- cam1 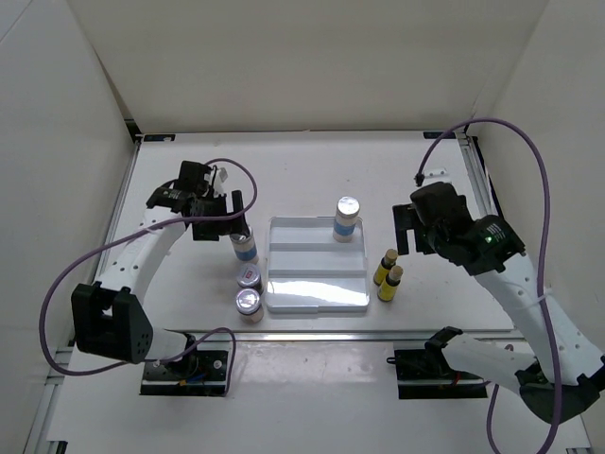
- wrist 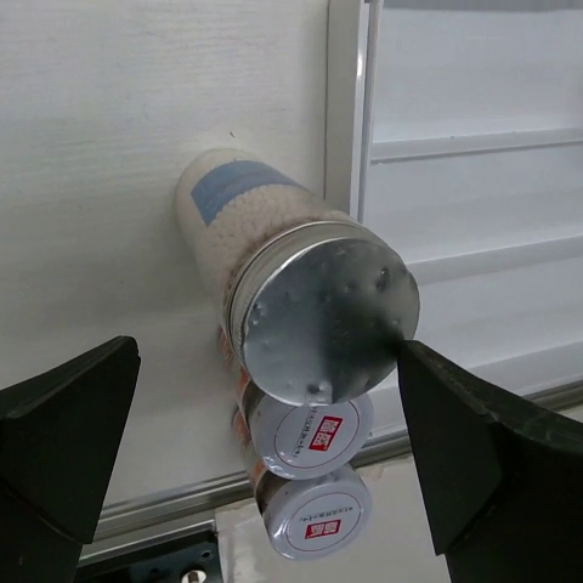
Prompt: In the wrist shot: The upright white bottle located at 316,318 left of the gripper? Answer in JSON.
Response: {"value": false}

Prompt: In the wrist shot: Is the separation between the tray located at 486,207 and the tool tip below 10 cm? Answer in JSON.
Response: {"value": false}

